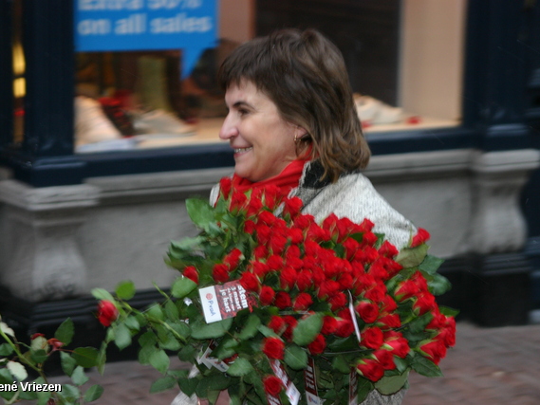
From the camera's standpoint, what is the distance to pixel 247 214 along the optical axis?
3.21 meters

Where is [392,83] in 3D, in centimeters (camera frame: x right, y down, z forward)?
(90, -87, 1083)

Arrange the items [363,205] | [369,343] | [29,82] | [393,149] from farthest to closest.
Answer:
[393,149], [29,82], [363,205], [369,343]

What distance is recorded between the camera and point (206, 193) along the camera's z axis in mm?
9216

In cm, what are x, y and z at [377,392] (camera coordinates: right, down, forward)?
(27, 48, 370)

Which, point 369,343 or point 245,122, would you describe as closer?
point 369,343

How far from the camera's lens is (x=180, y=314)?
3.19 meters

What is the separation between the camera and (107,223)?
8.75 meters

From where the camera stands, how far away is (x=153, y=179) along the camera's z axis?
8.83 meters

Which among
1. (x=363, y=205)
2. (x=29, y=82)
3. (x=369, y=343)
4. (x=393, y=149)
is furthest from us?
(x=393, y=149)

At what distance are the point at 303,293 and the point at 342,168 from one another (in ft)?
3.88

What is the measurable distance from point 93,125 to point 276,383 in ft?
19.8

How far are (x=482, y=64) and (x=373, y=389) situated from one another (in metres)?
7.25

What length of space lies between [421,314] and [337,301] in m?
0.26

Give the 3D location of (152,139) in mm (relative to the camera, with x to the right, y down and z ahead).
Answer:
(-738, -393, 9210)

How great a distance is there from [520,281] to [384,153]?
4.59 feet

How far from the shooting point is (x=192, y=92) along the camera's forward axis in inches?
375

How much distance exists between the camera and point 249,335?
298cm

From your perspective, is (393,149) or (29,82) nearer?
(29,82)

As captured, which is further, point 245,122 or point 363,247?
point 245,122

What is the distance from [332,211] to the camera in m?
4.02

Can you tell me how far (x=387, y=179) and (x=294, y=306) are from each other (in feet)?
23.1

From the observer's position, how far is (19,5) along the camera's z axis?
8380 millimetres
